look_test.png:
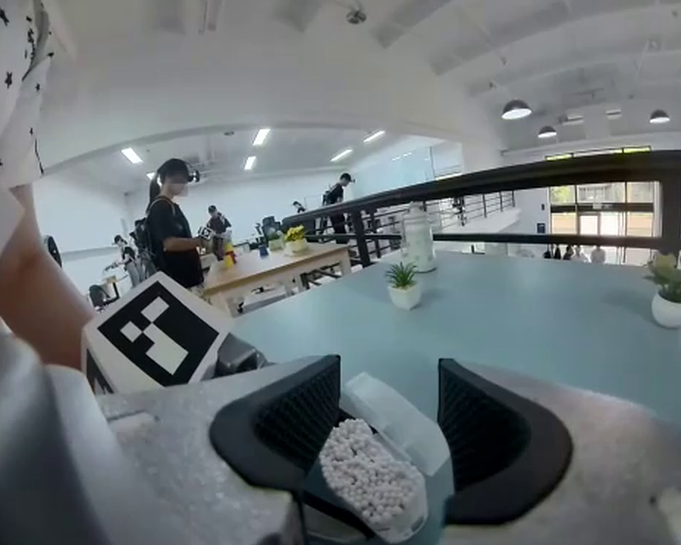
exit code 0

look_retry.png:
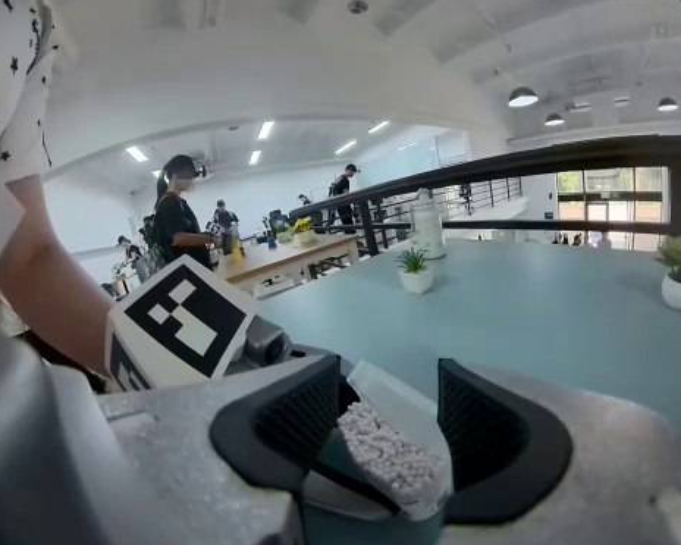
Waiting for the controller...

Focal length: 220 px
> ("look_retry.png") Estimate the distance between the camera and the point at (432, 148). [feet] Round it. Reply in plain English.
15 feet from the camera.
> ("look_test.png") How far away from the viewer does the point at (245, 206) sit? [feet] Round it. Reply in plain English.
Looks like 19 feet.
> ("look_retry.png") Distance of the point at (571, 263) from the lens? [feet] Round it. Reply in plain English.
Approximately 1 foot.
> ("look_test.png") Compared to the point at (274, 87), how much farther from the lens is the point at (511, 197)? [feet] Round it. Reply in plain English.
Just about 8 feet.
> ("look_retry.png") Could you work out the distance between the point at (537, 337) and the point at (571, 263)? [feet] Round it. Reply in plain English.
That's roughly 1 foot.
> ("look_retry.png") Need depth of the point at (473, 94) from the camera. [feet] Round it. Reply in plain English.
Close to 11 feet.
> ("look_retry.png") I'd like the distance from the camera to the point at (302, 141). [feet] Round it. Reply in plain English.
18 feet or so.
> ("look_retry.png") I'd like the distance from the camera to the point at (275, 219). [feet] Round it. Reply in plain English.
Looks like 17 feet.
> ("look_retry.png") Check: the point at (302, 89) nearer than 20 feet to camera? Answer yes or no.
yes
